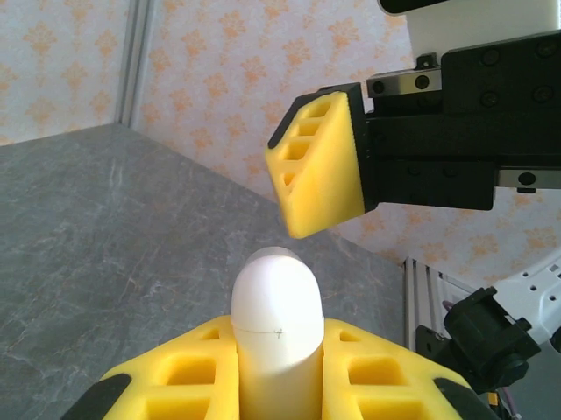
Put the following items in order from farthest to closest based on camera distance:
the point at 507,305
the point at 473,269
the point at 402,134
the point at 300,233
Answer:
the point at 473,269
the point at 507,305
the point at 402,134
the point at 300,233

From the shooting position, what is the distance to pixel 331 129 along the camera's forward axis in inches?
5.21

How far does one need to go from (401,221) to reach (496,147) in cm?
60.0

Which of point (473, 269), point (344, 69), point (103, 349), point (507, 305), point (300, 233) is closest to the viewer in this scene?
point (300, 233)

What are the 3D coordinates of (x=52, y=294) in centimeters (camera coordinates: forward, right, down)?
(37.0, -24.3, 9.1)

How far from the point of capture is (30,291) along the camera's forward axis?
364mm

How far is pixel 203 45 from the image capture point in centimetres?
70.6

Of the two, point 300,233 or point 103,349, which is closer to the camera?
point 300,233

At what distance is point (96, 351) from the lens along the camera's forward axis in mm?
337

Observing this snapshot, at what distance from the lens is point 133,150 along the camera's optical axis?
69.9cm

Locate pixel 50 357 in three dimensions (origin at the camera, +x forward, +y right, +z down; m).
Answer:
(0.317, -0.210, 0.136)

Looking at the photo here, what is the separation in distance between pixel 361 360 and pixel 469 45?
12.7 cm

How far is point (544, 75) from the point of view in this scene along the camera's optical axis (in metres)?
0.117

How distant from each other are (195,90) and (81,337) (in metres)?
0.564

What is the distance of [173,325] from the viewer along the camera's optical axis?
393mm

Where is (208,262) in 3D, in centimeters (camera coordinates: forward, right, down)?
(50.1, -9.9, 7.6)

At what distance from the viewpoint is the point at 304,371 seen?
0.071 metres

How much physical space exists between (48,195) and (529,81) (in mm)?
567

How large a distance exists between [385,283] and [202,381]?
1.954 feet

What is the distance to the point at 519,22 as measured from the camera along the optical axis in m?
0.120

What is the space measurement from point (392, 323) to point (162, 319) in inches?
13.54

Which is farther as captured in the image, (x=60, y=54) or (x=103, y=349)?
(x=60, y=54)

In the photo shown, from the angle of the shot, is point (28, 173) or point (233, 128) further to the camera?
point (233, 128)
